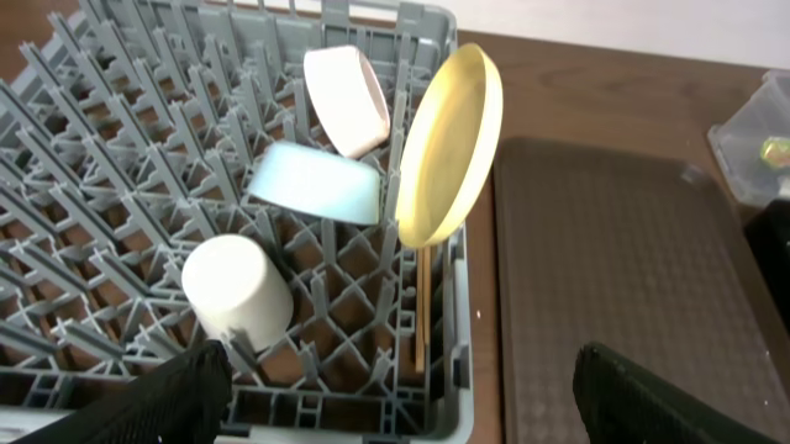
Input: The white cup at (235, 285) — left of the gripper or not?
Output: yes
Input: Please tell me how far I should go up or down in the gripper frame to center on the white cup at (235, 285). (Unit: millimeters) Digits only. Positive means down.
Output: 88
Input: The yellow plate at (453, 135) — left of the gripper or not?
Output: no
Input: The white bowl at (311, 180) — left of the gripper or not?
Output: yes
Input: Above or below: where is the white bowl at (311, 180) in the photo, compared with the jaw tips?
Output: above
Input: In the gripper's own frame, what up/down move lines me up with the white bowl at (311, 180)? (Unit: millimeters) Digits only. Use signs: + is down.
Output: 36
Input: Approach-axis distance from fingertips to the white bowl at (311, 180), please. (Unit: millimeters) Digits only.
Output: 223
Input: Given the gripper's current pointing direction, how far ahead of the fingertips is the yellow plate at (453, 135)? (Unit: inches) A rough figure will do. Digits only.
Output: 12
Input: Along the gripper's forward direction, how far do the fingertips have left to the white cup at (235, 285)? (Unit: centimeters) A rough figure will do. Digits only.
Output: 16
